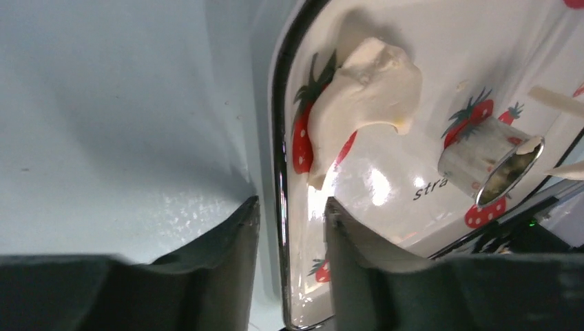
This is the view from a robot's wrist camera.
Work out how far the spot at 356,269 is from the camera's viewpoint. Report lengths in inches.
2.8 inches.
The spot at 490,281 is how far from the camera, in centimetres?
3.2 centimetres.
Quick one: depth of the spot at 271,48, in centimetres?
10.6 centimetres.
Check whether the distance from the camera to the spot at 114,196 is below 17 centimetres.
Yes.
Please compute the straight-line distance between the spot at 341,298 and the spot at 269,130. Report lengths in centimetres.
7.1 centimetres.
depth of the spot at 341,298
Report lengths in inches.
3.7 inches.
